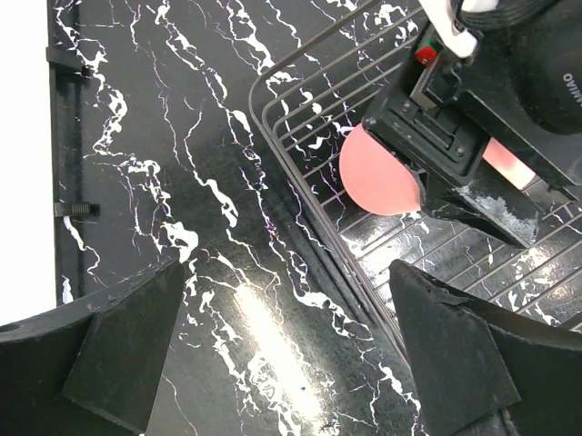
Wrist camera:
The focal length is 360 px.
- I need to center on the dish rack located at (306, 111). Shift left or right?
- right
- How far ahead along the tool axis is the dish rack from the TCP?
- 229 millimeters
